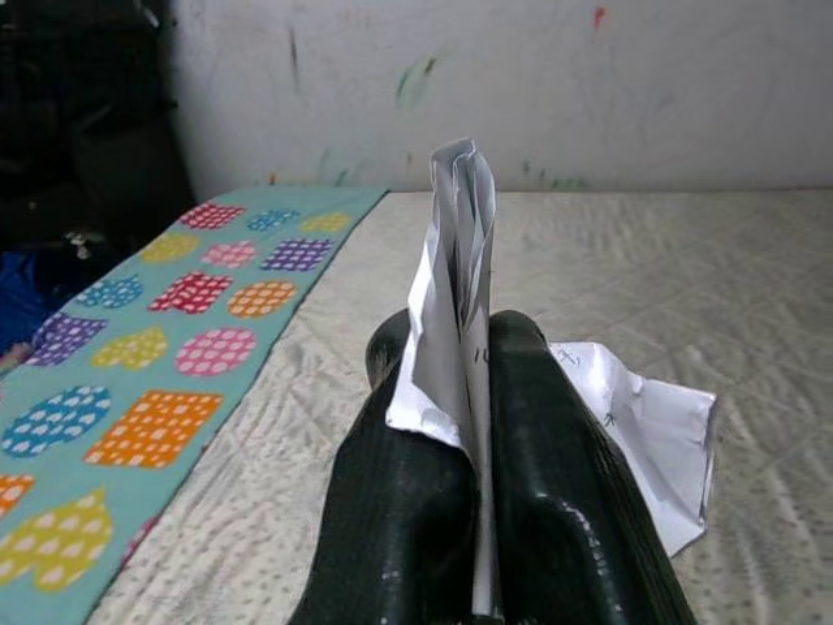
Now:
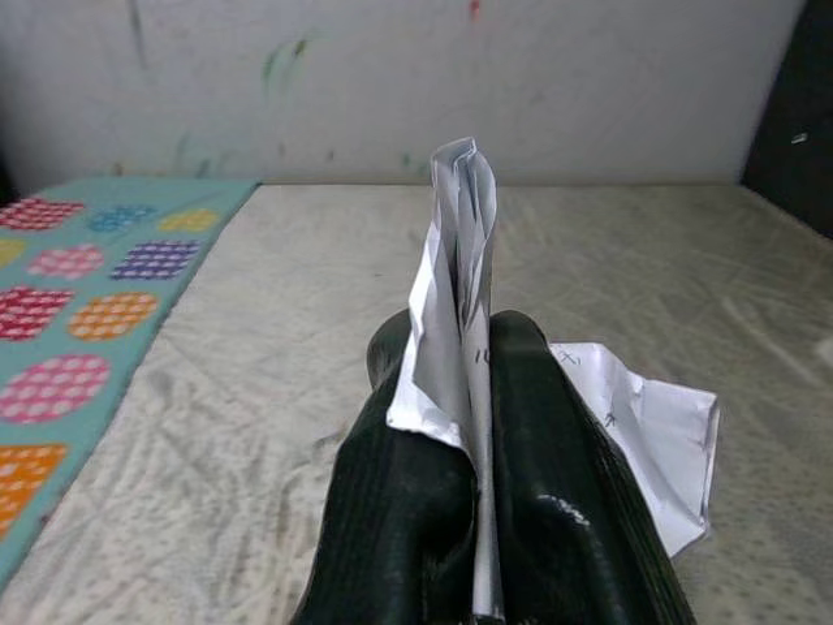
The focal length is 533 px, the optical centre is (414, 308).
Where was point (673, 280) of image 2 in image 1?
[806, 288]
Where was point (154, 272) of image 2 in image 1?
[294, 265]
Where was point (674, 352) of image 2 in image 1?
[796, 359]
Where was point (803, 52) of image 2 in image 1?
out of view
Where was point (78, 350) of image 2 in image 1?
[234, 324]
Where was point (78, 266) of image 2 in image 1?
[237, 258]
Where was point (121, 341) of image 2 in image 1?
[266, 319]
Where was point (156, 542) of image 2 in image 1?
[282, 476]
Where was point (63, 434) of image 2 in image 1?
[219, 387]
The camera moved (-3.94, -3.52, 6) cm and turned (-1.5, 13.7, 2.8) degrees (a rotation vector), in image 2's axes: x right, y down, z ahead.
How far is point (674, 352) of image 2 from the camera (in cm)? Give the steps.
In image 1: (796, 359)
Lens distortion: small
Without the rotation = (796, 359) rotated by (1.5, -13.7, -2.8) degrees = (630, 326)
Disparity in x = 630 - 674 = -44 px
Pixels from centre = 630 - 414 = 216 px
Depth = (focal length * move right - pixels from centre * move ahead) / disparity = (533 * (-3.94) - 216 * 6) / (-44) = (-2100.02 - 1296) / (-44) = -3396.02 / (-44) = 77.2 cm
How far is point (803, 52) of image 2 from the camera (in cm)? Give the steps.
In image 1: out of view, so can't triangulate
Depth by eye ~ 109.7 cm
